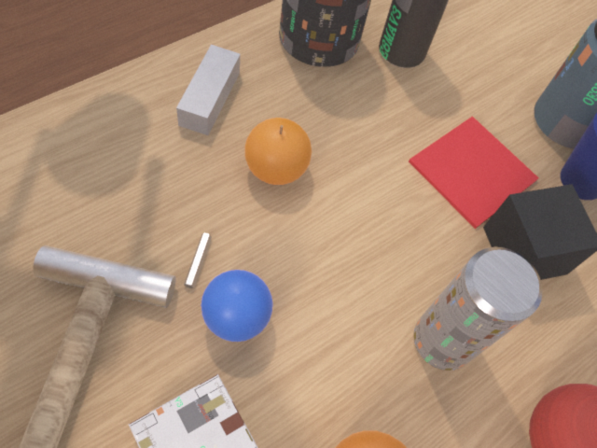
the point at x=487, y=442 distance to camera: 48.4 cm
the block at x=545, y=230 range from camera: 51.0 cm
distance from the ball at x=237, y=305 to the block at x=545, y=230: 26.4 cm
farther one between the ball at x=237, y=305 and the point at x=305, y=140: the point at x=305, y=140
